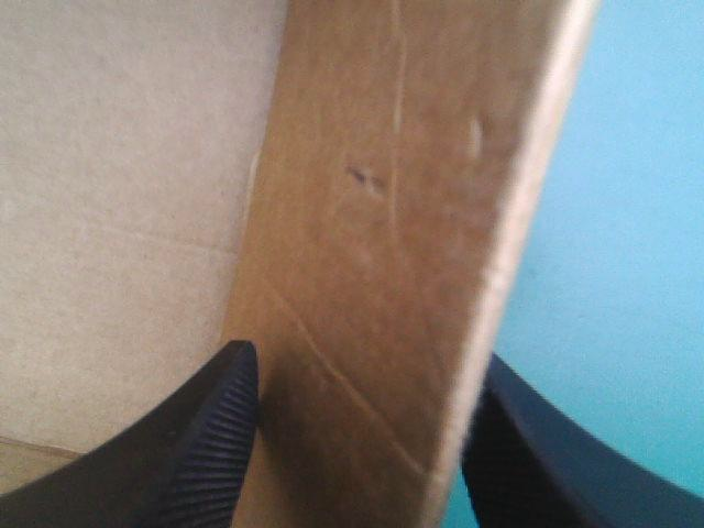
### The surface at x=521, y=451 and the surface at x=176, y=212: which of them is farther from the lens?
the surface at x=176, y=212

### The surface at x=517, y=424 and the surface at x=224, y=163: which of them is farther from the lens?
the surface at x=224, y=163

### The surface at x=690, y=41 and the surface at x=473, y=157: which of them is farther from the lens?
the surface at x=690, y=41

